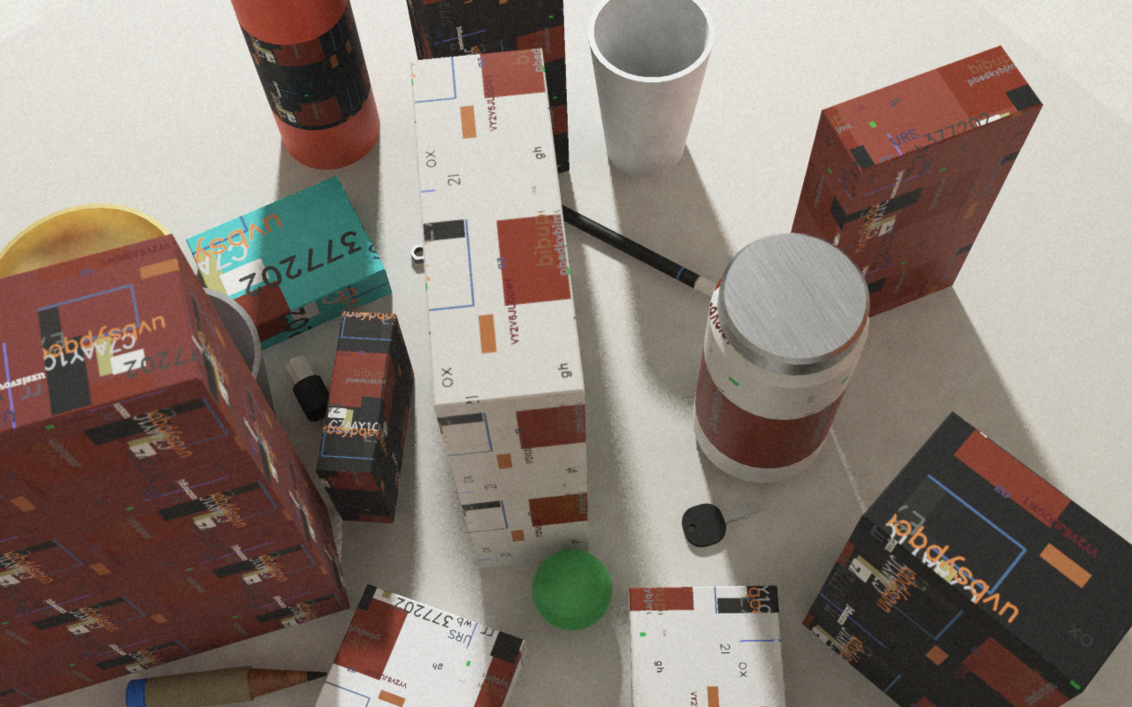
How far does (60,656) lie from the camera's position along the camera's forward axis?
1.962ft

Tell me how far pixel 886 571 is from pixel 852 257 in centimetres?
18.3

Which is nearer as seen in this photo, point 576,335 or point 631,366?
point 576,335

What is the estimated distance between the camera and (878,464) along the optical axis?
2.266ft

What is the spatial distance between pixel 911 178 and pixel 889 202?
0.059 ft

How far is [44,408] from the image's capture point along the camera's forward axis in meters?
0.410

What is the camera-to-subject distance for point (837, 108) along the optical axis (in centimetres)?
58.6

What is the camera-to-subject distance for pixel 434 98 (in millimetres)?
546

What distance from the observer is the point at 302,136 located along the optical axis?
0.753m

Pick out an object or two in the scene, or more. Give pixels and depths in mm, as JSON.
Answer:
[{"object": "box", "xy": [975, 583], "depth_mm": 492}]

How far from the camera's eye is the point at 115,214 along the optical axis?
29.23 inches

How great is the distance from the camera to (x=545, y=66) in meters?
0.683

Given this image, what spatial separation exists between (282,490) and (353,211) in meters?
0.244

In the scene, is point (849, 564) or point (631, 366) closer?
point (849, 564)

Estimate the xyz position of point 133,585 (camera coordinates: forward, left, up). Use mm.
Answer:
(549, 182, -98)

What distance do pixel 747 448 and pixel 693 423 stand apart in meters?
0.054

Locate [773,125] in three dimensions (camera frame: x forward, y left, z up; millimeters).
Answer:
(788, -125, 138)

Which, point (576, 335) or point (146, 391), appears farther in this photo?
point (576, 335)
